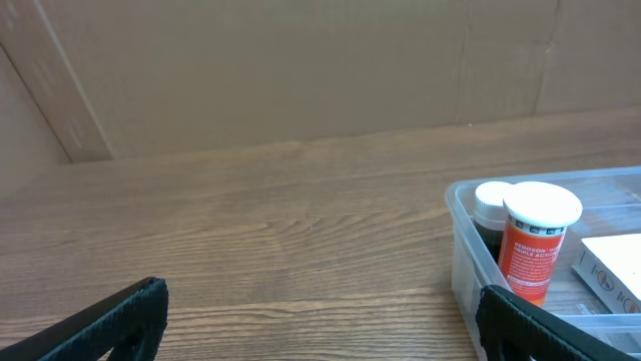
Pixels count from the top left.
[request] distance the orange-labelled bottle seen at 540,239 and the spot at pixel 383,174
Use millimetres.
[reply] 320 mm
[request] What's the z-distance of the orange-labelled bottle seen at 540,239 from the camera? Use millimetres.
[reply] 161 mm
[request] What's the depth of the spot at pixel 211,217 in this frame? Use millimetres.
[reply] 433 mm
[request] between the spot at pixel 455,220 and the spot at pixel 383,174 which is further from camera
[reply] The spot at pixel 383,174
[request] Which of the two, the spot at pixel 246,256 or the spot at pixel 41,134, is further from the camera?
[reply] The spot at pixel 41,134
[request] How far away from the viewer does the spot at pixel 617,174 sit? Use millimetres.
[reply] 243 mm
